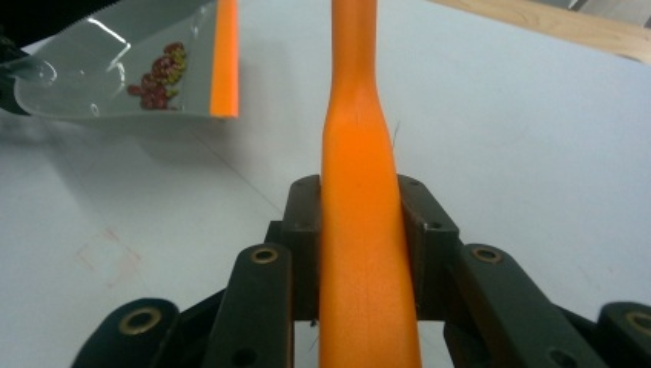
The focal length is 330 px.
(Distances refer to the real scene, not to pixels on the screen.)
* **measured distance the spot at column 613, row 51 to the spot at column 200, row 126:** 39.8 centimetres
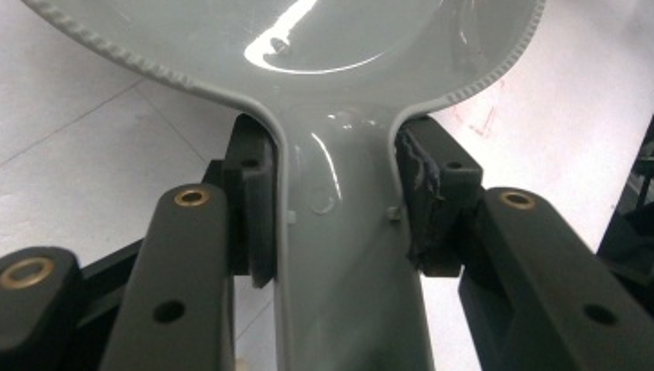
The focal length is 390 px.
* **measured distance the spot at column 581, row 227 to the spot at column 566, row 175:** 2.9 centimetres
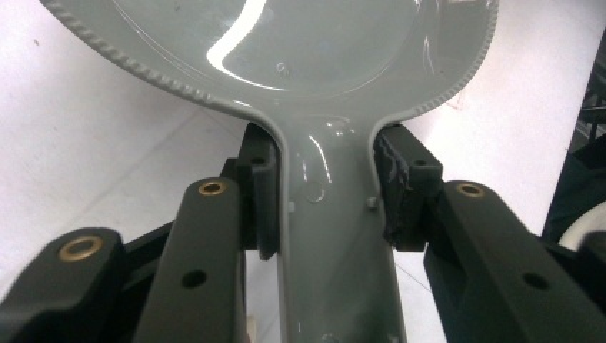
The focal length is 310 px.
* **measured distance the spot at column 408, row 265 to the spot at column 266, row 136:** 11.0 centimetres
